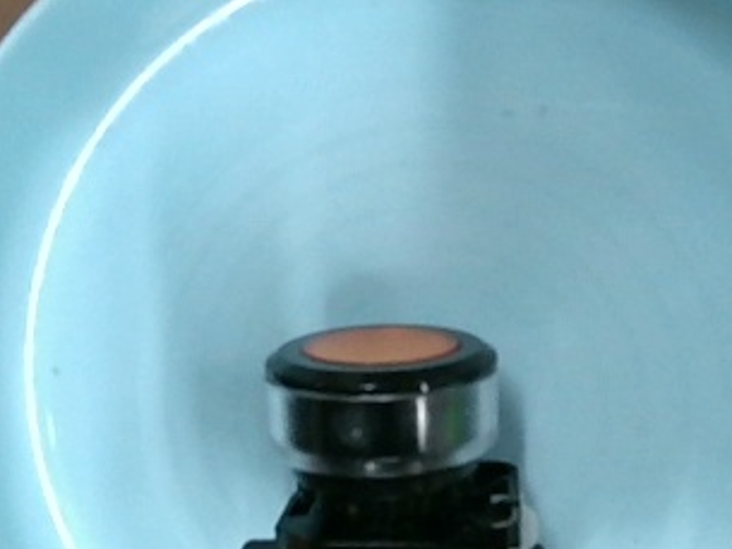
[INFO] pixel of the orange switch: <385, 413>
